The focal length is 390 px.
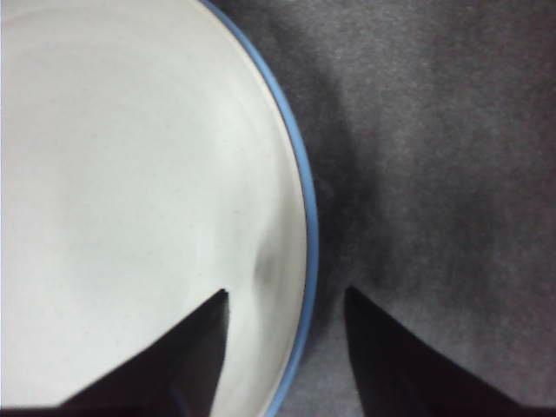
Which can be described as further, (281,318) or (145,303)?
(145,303)

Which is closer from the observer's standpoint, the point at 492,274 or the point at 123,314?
the point at 492,274

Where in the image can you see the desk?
(434, 174)

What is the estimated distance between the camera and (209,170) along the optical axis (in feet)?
0.476

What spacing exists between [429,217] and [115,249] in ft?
0.388

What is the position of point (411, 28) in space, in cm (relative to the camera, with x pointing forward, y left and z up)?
(13.7, -4.4, 6.2)

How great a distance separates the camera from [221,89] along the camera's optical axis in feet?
0.453

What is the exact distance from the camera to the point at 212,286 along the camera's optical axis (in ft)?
0.469

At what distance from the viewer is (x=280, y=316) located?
12.8cm

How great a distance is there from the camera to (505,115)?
0.128 meters

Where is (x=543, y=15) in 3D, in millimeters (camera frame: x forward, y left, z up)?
(126, -83, 62)

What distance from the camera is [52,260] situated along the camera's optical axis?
163mm

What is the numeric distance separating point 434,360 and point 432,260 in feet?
0.187

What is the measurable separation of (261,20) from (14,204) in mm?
130

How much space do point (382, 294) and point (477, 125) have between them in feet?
0.212

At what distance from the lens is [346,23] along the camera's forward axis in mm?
143

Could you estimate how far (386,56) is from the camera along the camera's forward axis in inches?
5.47

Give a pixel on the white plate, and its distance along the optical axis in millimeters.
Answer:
(131, 192), 154 millimeters
